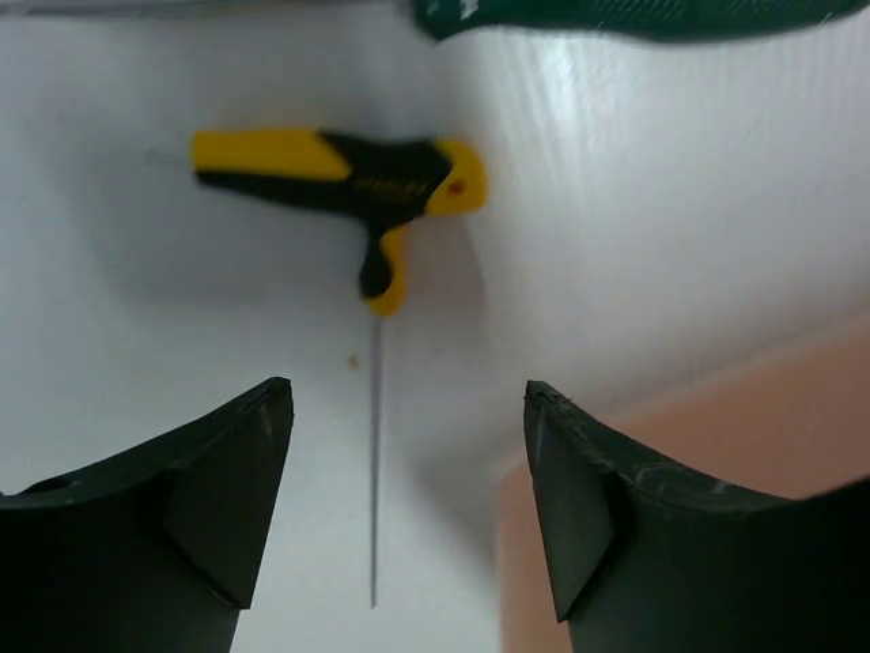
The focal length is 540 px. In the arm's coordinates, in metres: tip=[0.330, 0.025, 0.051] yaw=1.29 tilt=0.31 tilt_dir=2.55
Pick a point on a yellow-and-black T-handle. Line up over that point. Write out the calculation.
Yellow-and-black T-handle: at (388, 184)
Going straight down, the gripper lands at: (398, 318)
Error right in the picture ≈ -0.002 m
Error up in the picture ≈ 0.050 m
Picture right, in the arm's axes = (cos(yaw), sin(yaw)) = (cos(1.29), sin(1.29)) = (0.277, 0.961)
Picture up, in the arm's axes = (-sin(yaw), cos(yaw)) = (-0.961, 0.277)
Move = error right × picture right + error up × picture up = -0.002 × (0.277, 0.961) + 0.050 × (-0.961, 0.277) = (-0.049, 0.012) m
Target = tip + move = (0.330, 0.025) + (-0.049, 0.012) = (0.281, 0.037) m
Distance to move = √((-0.049)² + 0.012²) = 0.050 m
Lined up before the move (within 0.02 m)? 0.050 ≥ 0.02, so no
